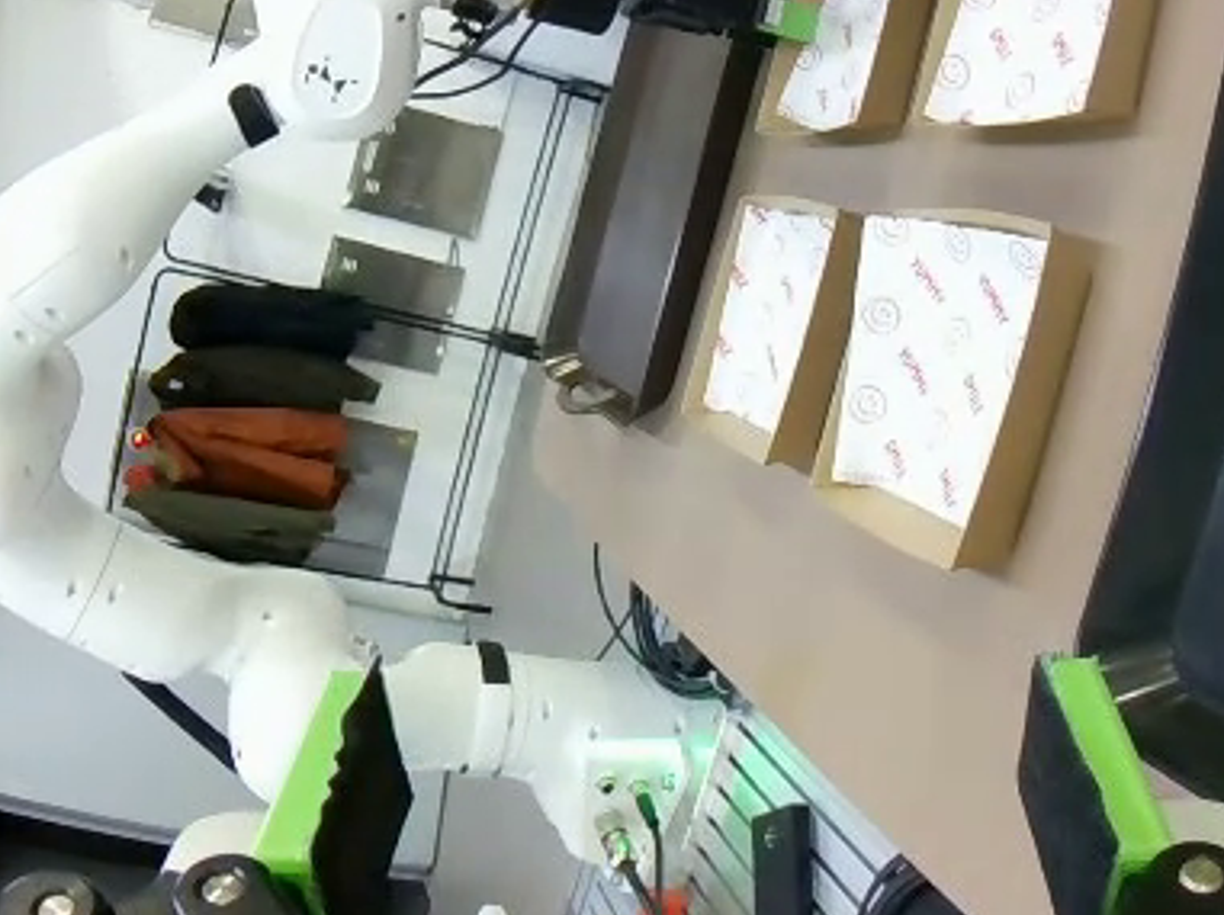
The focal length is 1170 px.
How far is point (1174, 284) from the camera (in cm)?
37.3
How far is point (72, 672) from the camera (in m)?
3.614
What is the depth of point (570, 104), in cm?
424.9
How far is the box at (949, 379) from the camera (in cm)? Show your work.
Real size ≈ 15.5 cm
Opposite edges: (914, 554), (984, 212)
Size in the image = √((984 - 914)² + (554 - 212)²) = 349 px
Depth = focal length · real size / size in the image = 1170 · 15.5 / 349 = 52.0 cm
